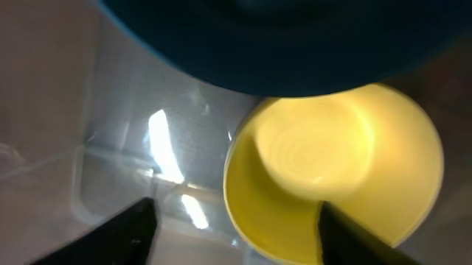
**Question:** After going 3.4 centimetres forward, am I still short of the blue bowl at pixel (296, 44)? Answer yes or no.
**Answer:** Yes

**Question:** Where's the blue bowl at pixel (296, 44) relative to the claw, left or right?
**Answer:** Right

**Question:** Point the gripper at the blue bowl at pixel (296, 44): going by the camera picture, up or down?
**Answer:** Up

